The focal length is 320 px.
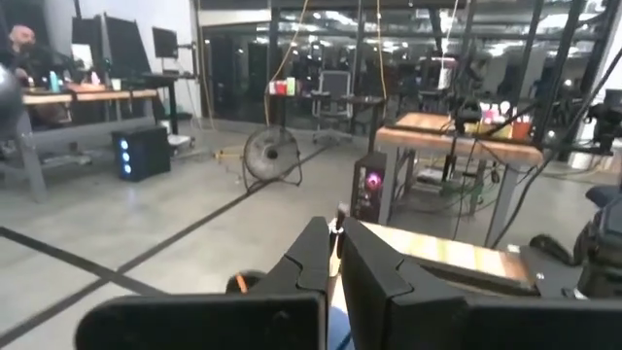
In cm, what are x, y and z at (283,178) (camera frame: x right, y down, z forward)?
(-31.3, 0.4, 332.5)

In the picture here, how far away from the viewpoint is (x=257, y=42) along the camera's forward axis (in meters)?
4.745

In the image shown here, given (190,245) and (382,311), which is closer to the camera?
(382,311)

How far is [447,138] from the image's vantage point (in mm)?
1505

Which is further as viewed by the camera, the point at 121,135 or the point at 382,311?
the point at 121,135

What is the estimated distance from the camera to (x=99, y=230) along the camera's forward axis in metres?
2.179

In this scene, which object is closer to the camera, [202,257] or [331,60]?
[202,257]

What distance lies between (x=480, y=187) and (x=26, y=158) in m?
3.562

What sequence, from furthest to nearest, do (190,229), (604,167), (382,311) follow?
1. (604,167)
2. (190,229)
3. (382,311)

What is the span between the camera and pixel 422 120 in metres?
2.002

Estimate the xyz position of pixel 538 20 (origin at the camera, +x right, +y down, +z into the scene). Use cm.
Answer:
(259.7, -180.6, 358.0)

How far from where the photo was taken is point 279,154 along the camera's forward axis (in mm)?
3128

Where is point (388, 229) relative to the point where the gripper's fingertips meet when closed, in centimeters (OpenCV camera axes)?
(14.0, 8.4, 51.9)

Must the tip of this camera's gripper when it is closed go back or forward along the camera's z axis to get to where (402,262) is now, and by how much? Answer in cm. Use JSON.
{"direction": "back", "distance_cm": 3.7}

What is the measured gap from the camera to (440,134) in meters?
1.570

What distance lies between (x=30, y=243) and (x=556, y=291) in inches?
105.18

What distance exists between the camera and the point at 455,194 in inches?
95.18

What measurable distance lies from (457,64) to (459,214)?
2.569 metres

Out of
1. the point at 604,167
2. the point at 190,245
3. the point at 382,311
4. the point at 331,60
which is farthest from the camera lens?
the point at 331,60

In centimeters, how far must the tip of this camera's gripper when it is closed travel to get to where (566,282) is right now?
50.7

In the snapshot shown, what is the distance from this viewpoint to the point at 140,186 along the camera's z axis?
2.974 metres

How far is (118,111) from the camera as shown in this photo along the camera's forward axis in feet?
10.198

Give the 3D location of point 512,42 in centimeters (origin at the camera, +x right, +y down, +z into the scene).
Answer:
(238.1, -161.9, 371.6)

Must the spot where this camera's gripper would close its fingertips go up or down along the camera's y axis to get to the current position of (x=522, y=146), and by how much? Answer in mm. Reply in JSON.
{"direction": "up", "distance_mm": 165}

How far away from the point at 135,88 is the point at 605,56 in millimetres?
4993

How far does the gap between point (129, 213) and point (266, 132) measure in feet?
4.536

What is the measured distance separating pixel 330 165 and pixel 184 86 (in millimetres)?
2670
